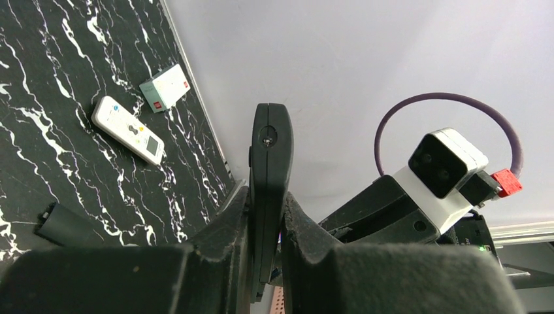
Is point (92, 169) farther from the camera than point (462, 27), or is it the other way around? Answer in a sentence. Checking point (92, 169) against point (462, 27), the farther from the camera turns out to be point (462, 27).
distance camera point (45, 277)
Answer in a sentence. The depth at point (45, 277) is 32 millimeters.
Point (168, 142) and point (259, 193): which is further from the camera? Answer in a sentence. Ranking point (168, 142) and point (259, 193) by depth, the farther comes out as point (168, 142).
is point (439, 283) nearer to camera compared to point (65, 129)
Return a boolean. true
Estimate the real-world distance between point (259, 193) and point (168, 142). Tell me briefly. Straight-line distance, point (259, 193) to point (168, 142): 507 millimeters.
How far does point (45, 277) sit from point (92, 169)? Answer in a sentence. Point (92, 169) and point (45, 277) sit about 409 millimeters from each other.
